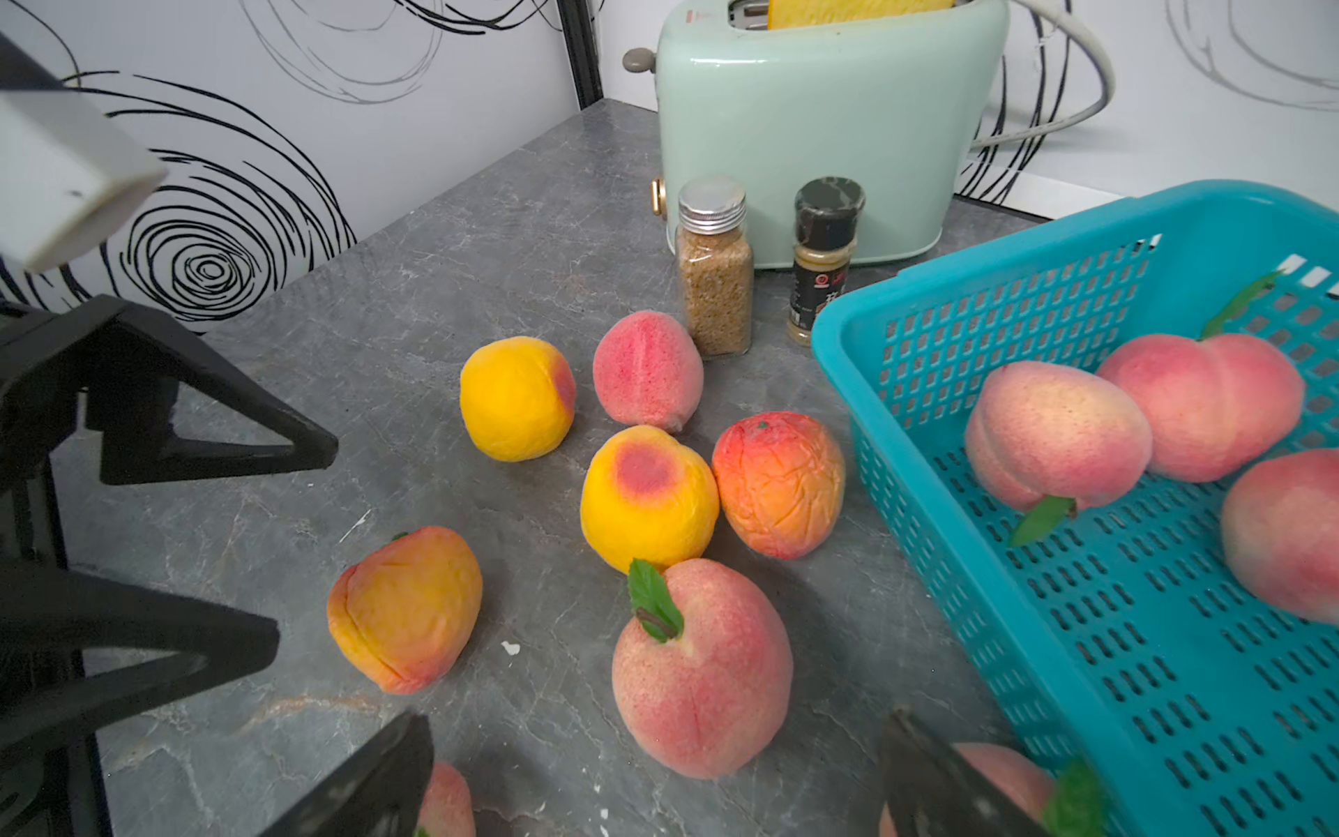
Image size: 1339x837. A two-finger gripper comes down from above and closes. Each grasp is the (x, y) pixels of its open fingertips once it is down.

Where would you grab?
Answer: [[350, 686], [467, 527]]

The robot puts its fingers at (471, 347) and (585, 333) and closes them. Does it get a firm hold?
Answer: No

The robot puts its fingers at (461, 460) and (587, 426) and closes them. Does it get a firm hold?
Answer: No

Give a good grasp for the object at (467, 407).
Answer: [[459, 437], [582, 370]]

